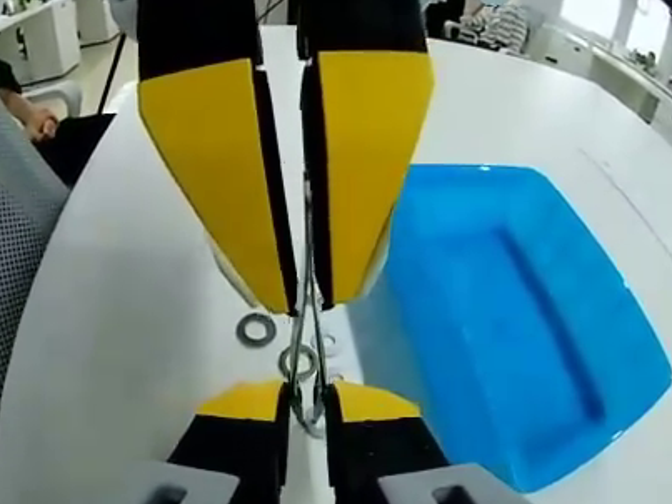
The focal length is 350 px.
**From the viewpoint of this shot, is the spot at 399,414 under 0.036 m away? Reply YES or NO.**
NO.

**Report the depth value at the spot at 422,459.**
Around 66 mm.

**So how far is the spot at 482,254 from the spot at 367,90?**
Around 193 mm.

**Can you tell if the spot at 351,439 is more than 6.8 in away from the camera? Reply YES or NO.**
NO.

